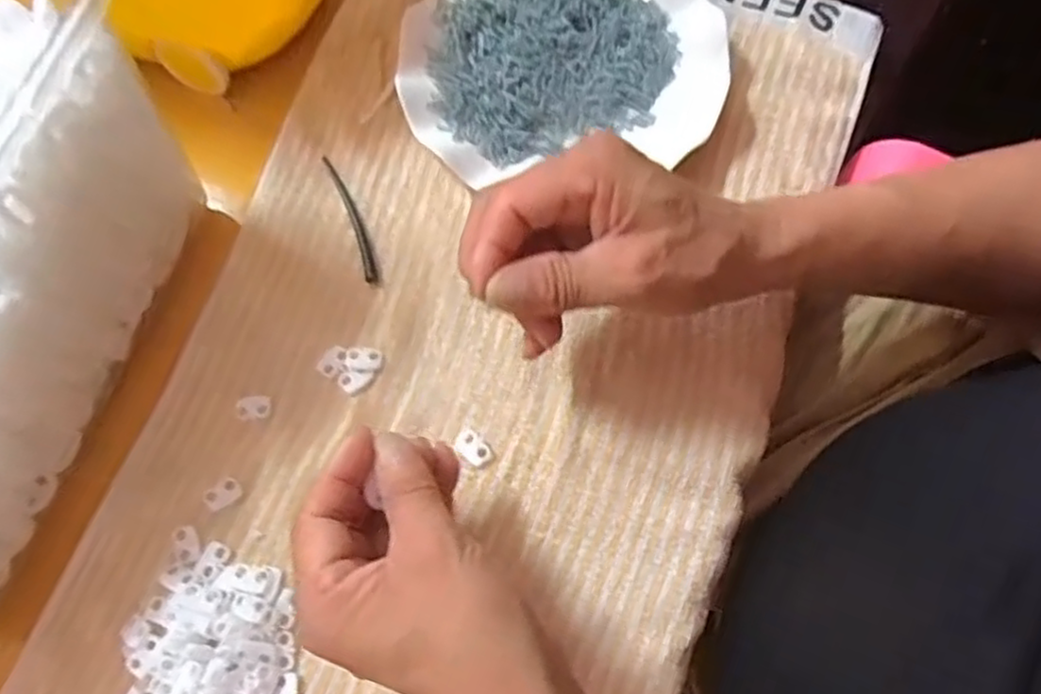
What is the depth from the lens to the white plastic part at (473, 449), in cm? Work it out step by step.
Edge pixels: (458, 434), (488, 464)
Real span parallel to the image plane ≈ 2.2 cm
Span in the image = √((488 − 458)² + (464 − 434)²) = 42 px
Focal length ≈ 700 px
Distance = focal length × real span / span in the image = 700 × 2.2 / 42 = 36.7 cm
